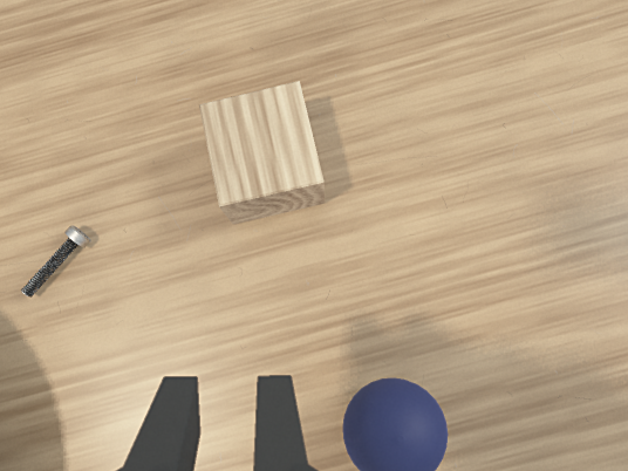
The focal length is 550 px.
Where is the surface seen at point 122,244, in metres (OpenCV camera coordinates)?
(-0.089, 0.004, 0.252)

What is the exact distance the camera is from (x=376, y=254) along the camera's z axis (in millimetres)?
248

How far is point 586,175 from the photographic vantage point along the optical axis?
0.830 feet

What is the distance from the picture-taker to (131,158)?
261 mm

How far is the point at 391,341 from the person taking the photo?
0.788 ft

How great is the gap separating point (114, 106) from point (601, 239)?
234mm

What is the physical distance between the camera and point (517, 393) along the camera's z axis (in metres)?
0.235

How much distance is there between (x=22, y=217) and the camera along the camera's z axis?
25.6 centimetres

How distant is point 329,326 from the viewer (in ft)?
0.795

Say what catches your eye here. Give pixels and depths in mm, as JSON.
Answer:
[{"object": "block", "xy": [263, 154], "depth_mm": 223}, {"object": "ball", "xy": [395, 432], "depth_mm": 195}, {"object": "bolt", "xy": [56, 259], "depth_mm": 244}]

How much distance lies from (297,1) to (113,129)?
0.363ft

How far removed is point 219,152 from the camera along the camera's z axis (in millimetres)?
224

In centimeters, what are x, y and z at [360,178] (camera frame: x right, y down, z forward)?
(2.1, -2.6, 25.6)

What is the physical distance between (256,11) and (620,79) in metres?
0.175

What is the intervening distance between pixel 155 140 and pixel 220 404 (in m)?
0.127
